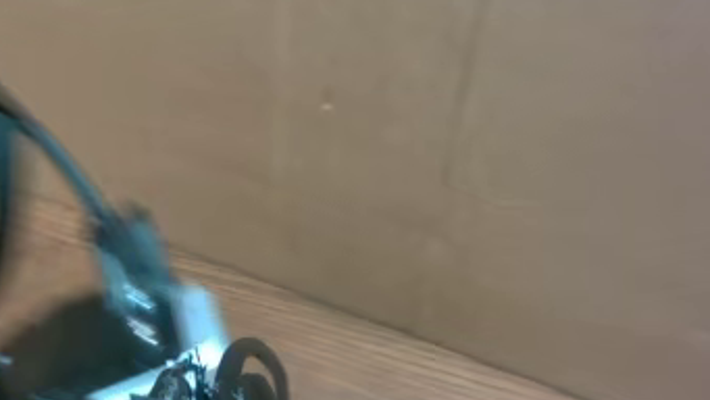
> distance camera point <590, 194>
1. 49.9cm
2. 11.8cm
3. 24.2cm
1.
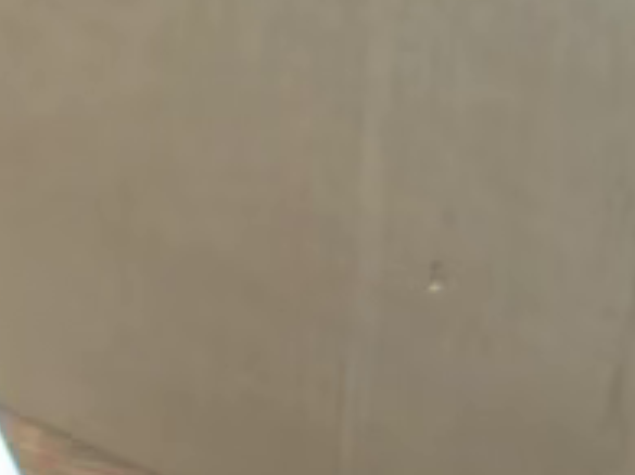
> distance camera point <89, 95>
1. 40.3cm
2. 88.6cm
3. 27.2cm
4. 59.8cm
4.
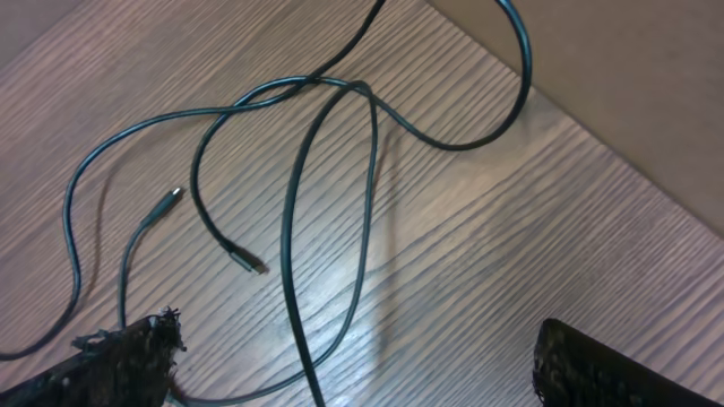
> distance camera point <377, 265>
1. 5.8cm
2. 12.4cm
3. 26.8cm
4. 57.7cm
3.
